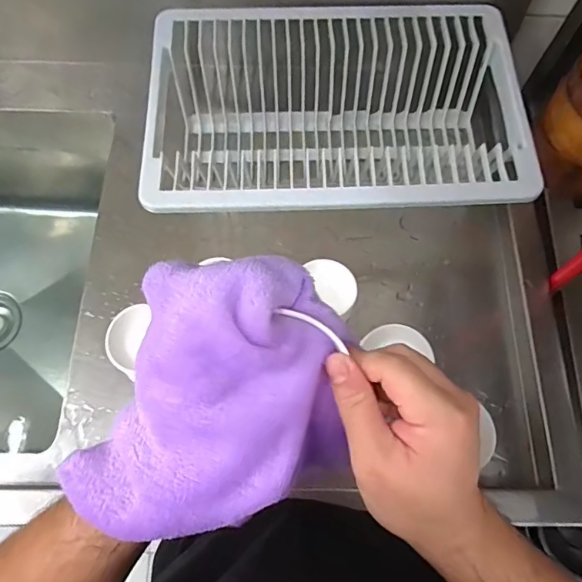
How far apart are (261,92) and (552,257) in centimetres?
47.0

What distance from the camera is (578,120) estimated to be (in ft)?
1.918

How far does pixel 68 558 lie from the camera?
28.9 centimetres

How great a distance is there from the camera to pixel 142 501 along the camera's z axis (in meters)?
0.270

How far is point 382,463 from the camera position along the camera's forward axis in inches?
9.84

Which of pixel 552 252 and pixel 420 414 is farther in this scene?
pixel 552 252

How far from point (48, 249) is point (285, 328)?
0.932 metres

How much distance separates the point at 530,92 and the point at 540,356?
41.7 centimetres

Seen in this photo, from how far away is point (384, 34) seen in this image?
66.3 cm

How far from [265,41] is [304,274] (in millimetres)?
498

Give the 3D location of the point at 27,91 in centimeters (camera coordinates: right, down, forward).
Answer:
(-43.5, -33.0, 80.0)

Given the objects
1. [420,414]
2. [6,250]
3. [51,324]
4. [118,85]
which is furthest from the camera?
[6,250]

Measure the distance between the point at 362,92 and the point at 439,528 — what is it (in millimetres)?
608

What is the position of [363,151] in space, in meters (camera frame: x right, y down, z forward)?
(0.114, -0.217, 0.740)

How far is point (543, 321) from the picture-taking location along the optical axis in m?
0.592

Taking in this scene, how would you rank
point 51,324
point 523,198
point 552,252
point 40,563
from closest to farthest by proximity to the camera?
point 40,563
point 523,198
point 552,252
point 51,324

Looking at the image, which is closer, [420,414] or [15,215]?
[420,414]

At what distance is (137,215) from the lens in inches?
25.71

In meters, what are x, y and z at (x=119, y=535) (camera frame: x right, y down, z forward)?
(-0.099, 0.141, 0.272)

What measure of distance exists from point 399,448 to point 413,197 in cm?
37.2

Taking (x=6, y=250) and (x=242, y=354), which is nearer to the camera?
(x=242, y=354)

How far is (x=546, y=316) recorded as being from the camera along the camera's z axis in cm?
59.6

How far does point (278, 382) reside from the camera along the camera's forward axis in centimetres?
26.0
